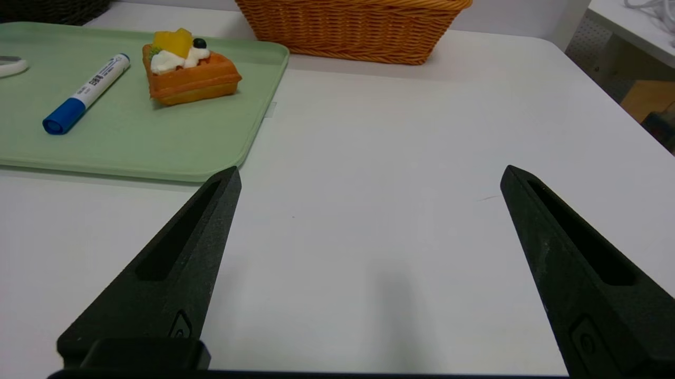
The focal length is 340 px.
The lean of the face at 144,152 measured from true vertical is 89 degrees.
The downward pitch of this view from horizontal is 43 degrees.
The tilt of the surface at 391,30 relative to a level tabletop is 67 degrees.
